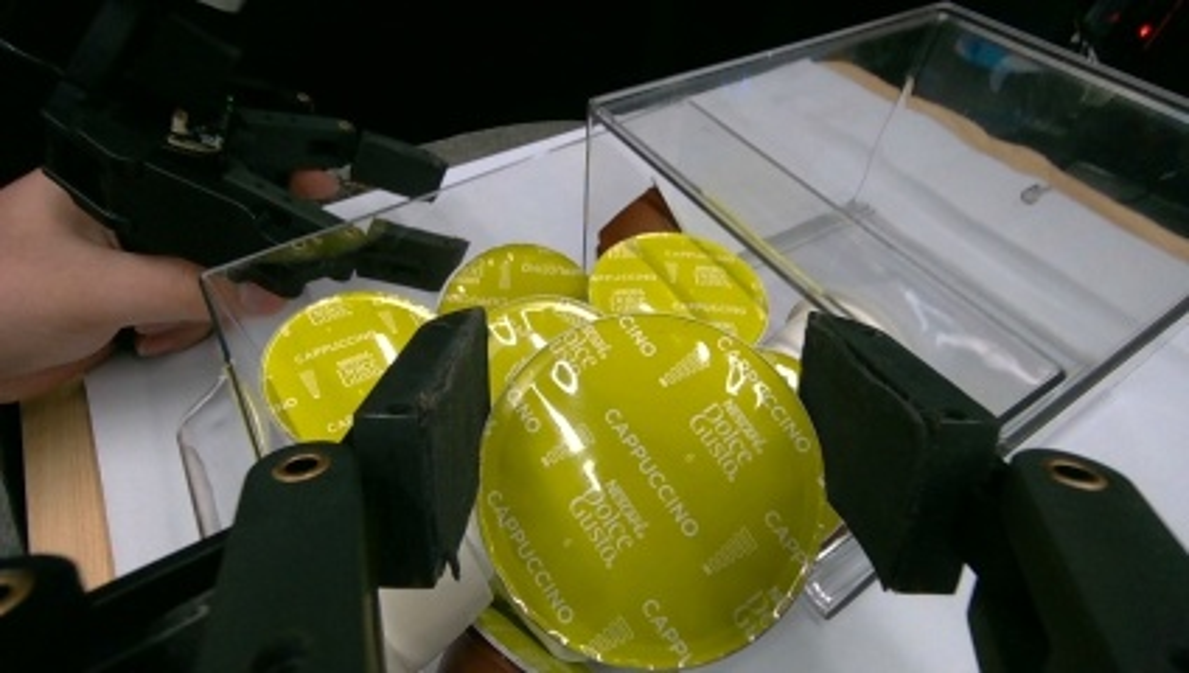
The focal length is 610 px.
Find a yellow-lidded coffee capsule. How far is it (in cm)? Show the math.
Position in the image: (335, 343)
Opposite edges: (280, 424), (376, 293)
Apparent span = √((376 − 280)² + (424 − 293)²) = 162 px
Physical span ≈ 4.5 cm
Depth = focal length × physical span ÷ apparent span = 610 × 4.5 ÷ 162 = 16.9 cm
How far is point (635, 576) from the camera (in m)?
0.09
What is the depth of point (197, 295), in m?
0.21
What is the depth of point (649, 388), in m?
0.09
